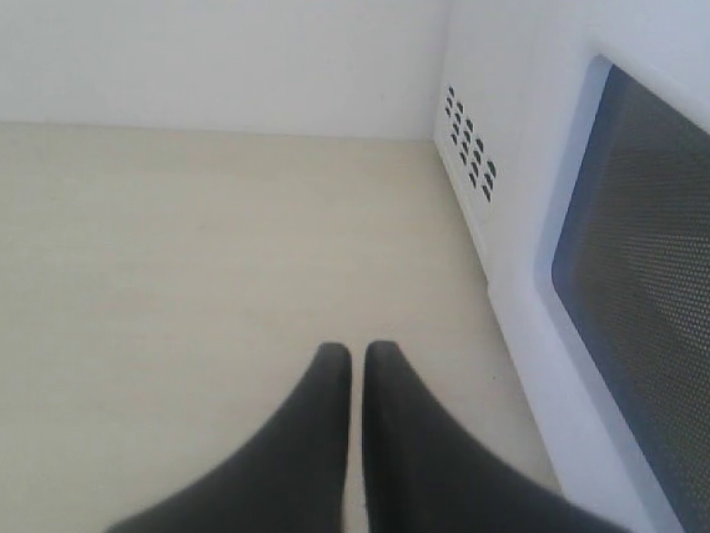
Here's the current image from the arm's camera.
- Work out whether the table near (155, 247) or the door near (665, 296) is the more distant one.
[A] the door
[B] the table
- B
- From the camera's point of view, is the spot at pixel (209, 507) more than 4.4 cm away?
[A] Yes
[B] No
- A
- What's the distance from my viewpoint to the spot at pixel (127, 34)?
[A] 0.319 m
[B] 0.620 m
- B
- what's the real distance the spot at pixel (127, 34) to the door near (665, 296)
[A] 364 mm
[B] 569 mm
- B
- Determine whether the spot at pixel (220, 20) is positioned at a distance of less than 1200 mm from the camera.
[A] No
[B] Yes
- B
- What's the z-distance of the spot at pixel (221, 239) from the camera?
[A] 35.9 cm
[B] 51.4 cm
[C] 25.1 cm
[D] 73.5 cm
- B
